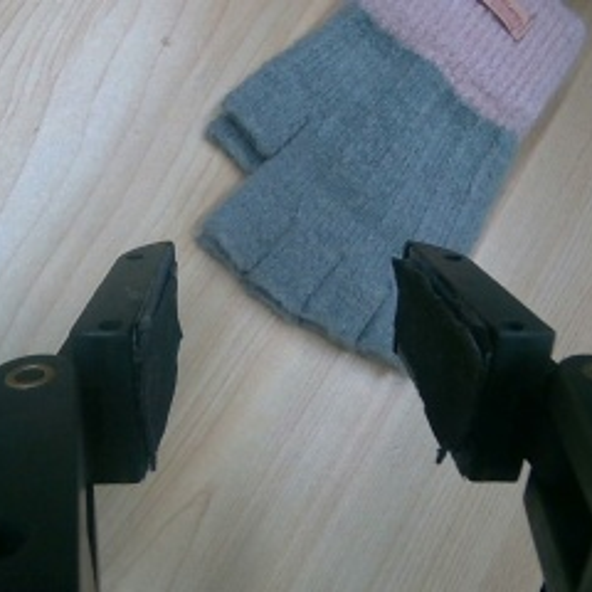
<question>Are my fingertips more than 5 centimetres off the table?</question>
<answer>Yes.</answer>
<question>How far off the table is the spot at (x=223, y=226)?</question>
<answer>~0 centimetres.</answer>
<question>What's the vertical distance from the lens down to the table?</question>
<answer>~19 centimetres.</answer>
